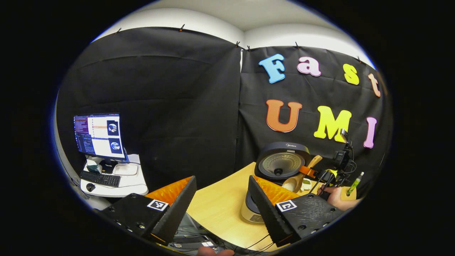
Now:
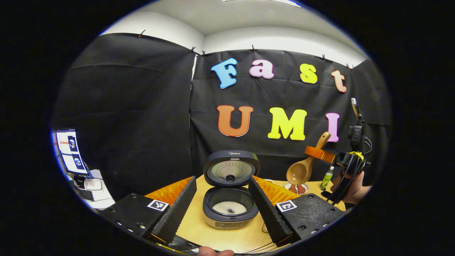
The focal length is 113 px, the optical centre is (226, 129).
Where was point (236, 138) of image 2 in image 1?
[283, 133]
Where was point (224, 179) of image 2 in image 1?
[272, 172]
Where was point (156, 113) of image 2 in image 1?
[206, 103]
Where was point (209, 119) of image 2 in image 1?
[257, 113]
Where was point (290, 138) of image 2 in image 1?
[334, 139]
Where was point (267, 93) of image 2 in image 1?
[315, 90]
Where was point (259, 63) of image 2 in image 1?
[305, 60]
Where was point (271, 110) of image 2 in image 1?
[319, 108]
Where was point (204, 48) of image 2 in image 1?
[247, 43]
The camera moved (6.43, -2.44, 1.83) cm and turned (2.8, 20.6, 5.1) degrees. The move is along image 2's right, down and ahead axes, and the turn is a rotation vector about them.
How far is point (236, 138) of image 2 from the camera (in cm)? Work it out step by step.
Match in image 1: (283, 133)
Lens distortion: too large to triangulate
Depth by eye ≈ 98.1 cm
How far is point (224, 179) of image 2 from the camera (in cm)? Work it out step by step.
Match in image 1: (272, 172)
Lens distortion: too large to triangulate
Depth by eye ≈ 46.5 cm
